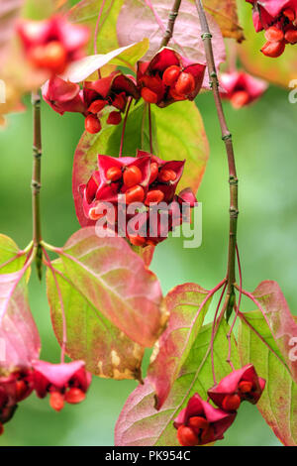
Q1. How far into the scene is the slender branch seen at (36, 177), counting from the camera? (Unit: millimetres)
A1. 240 mm

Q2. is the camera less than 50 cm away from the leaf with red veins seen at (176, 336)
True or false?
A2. true

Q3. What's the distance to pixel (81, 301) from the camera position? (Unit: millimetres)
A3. 252 mm

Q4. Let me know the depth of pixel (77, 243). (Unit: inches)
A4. 9.7 in

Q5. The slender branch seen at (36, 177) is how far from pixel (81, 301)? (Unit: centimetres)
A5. 3.2 cm

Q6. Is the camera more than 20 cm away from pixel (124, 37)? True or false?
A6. true

